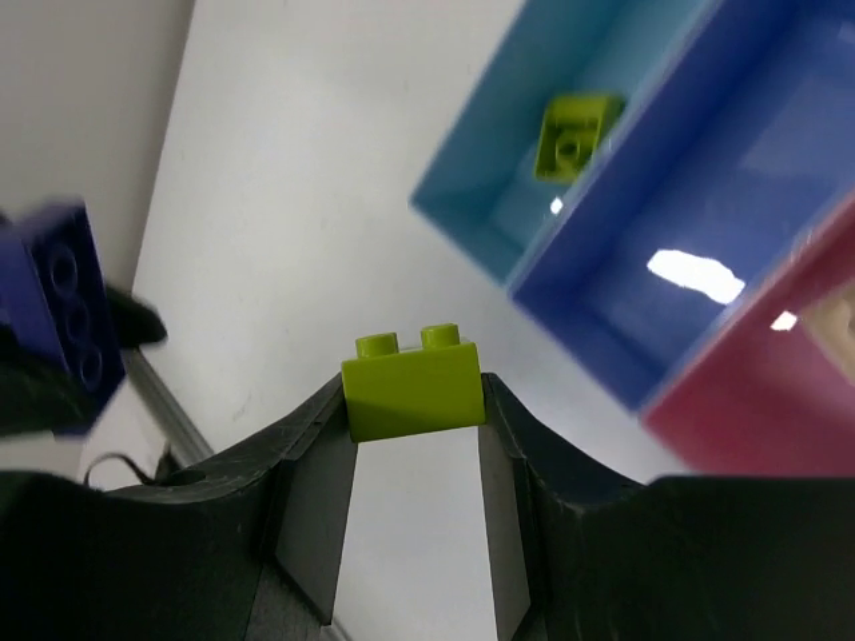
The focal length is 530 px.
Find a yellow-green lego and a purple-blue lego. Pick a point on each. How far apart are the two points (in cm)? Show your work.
Yellow-green lego: at (408, 393), depth ≈ 12.0 cm
Purple-blue lego: at (55, 307), depth ≈ 14.1 cm
Offset across the image ≈ 9.9 cm
Depth offset = 14.1 - 12.0 = 2.1 cm
Distance = sqrt(offset across the image^2 + depth offset^2) = sqrt(9.9^2 + 2.1^2) = 10.1 cm
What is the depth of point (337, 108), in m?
0.403
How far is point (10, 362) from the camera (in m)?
0.136
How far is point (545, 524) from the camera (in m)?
0.051
